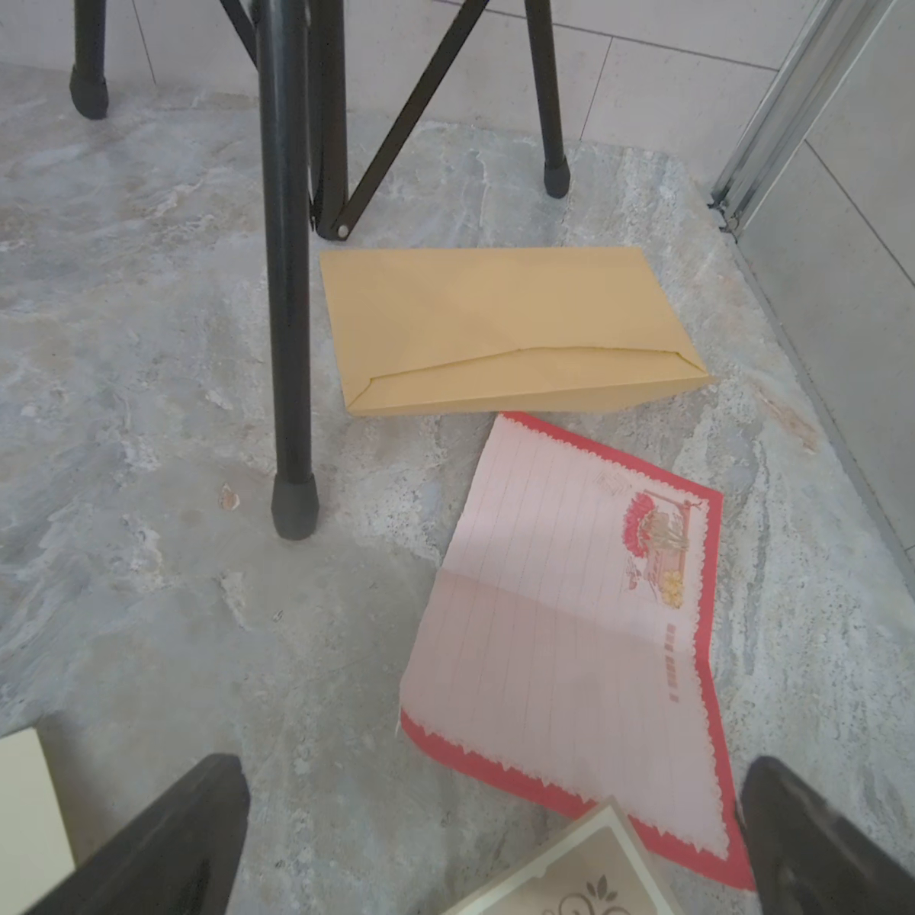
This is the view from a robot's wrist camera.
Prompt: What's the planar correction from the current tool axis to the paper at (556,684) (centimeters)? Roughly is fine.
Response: Shift 3 centimeters right and 8 centimeters down.

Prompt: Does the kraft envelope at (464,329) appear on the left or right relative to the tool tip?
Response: Left.

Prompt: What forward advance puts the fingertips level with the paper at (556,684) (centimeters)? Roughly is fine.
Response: 9 centimeters.

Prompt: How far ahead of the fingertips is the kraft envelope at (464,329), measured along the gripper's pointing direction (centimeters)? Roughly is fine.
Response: 24 centimeters.

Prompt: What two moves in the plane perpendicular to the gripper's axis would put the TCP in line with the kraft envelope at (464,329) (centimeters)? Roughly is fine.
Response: Go 1 centimeter left and 3 centimeters up.

